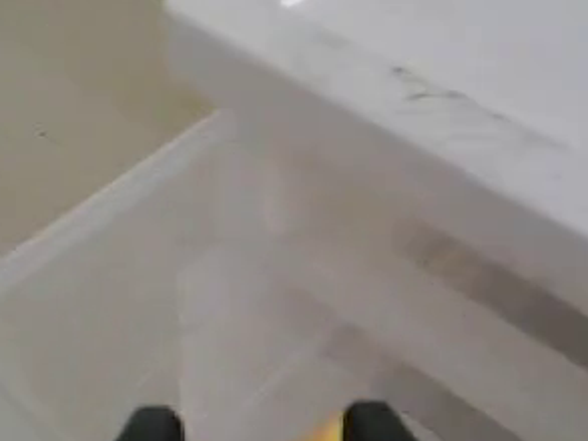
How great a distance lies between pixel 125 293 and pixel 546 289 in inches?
11.04

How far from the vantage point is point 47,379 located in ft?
1.36

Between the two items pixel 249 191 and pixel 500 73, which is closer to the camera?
pixel 500 73

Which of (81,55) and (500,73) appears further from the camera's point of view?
(81,55)

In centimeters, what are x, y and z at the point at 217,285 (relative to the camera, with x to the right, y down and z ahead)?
(-2.3, 1.9, 29.1)

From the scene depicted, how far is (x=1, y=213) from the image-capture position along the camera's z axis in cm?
48.6

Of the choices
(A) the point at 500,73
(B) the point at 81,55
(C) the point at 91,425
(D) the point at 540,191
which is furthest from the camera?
(B) the point at 81,55

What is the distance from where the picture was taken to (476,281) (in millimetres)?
239

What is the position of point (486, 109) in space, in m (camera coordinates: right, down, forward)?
(0.039, -0.023, 0.202)

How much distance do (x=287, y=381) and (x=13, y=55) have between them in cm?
36.2

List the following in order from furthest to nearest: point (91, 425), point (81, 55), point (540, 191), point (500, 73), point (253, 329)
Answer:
point (81, 55)
point (91, 425)
point (253, 329)
point (500, 73)
point (540, 191)

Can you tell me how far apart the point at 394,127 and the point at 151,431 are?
10.1 cm

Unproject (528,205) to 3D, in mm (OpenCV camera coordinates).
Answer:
(42, -3, 179)

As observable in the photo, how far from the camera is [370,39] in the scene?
0.716 ft

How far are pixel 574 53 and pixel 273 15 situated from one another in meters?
0.07

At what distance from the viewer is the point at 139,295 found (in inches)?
17.07

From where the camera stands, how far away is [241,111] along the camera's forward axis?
0.713 feet

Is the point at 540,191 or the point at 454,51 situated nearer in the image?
the point at 540,191

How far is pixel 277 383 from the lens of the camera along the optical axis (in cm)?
29.5

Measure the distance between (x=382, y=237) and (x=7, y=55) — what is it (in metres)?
0.39

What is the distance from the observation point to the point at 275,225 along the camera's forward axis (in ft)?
0.90

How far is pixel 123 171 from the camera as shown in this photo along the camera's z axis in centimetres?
51.5

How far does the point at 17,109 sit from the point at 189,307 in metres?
0.29
